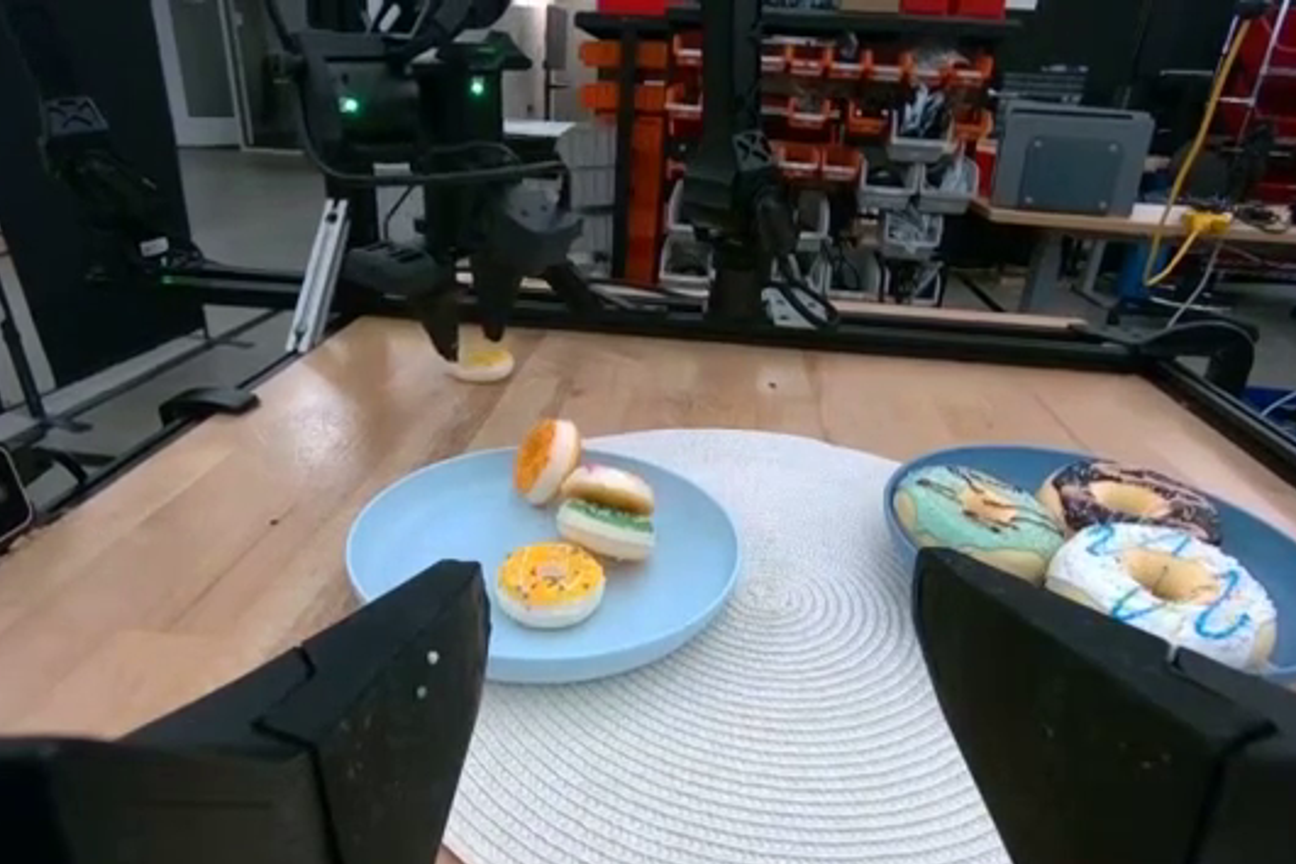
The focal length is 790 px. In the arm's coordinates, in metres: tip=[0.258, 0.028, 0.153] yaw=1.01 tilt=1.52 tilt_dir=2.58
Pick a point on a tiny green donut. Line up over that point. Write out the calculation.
Tiny green donut: at (962, 511)
Spot straight below the gripper: below the picture
Error right in the picture ≈ 0.153 m
Error up in the picture ≈ 0.236 m
Picture right, in the arm's axes = (cos(yaw), sin(yaw)) = (cos(1.01), sin(1.01)) = (0.532, 0.847)
Picture up, in the arm's axes = (-sin(yaw), cos(yaw)) = (-0.847, 0.532)
Move = error right × picture right + error up × picture up = 0.153 × (0.532, 0.847) + 0.236 × (-0.847, 0.532) = (-0.118, 0.255) m
Target = tip + move = (0.258, 0.028) + (-0.118, 0.255) = (0.140, 0.283) m
Distance to move = √((-0.118)² + 0.255²) = 0.281 m
Lined up before the move (within 0.02 m)? 0.281 ≥ 0.02, so no
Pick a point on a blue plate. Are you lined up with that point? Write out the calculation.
Blue plate: at (455, 513)
Spot straight below the gripper: below the picture
Error right in the picture ≈ -0.095 m
Error up in the picture ≈ 0.274 m
Picture right, in the arm's axes = (cos(yaw), sin(yaw)) = (cos(1.01), sin(1.01)) = (0.532, 0.847)
Picture up, in the arm's axes = (-sin(yaw), cos(yaw)) = (-0.847, 0.532)
Move = error right × picture right + error up × picture up = -0.095 × (0.532, 0.847) + 0.274 × (-0.847, 0.532) = (-0.283, 0.065) m
Target = tip + move = (0.258, 0.028) + (-0.283, 0.065) = (-0.025, 0.093) m
Distance to move = √((-0.283)² + 0.065²) = 0.290 m
Lined up (within 0.02 m)? 0.290 ≥ 0.02, so no
